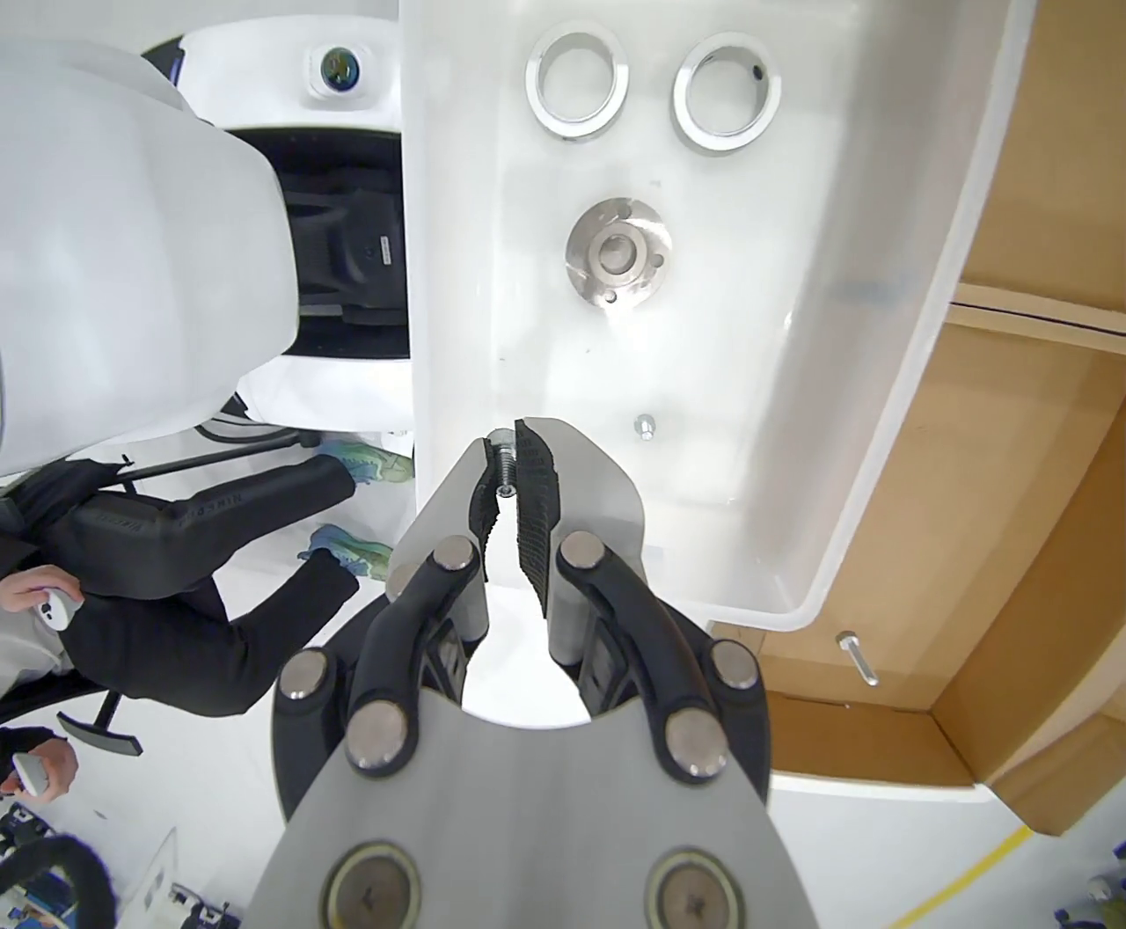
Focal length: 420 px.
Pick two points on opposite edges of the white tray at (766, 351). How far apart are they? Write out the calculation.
Actual span ≈ 19.3 cm
Edges: (413, 315), (944, 315)
Span in the image = 944 − 413 = 531 px
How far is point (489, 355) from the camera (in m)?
0.27
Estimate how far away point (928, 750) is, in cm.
29.7
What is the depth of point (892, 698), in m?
0.32
